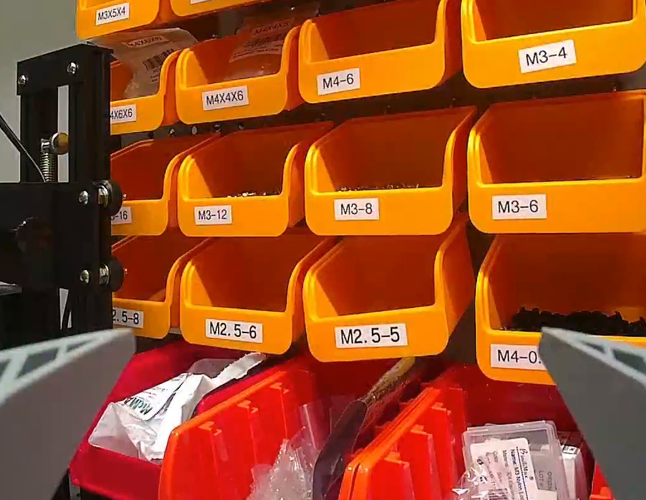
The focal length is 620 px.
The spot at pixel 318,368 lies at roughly 40.6 cm from the camera.
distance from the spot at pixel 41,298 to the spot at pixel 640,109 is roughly 42.7 cm
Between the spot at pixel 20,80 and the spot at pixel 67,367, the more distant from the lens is the spot at pixel 20,80.
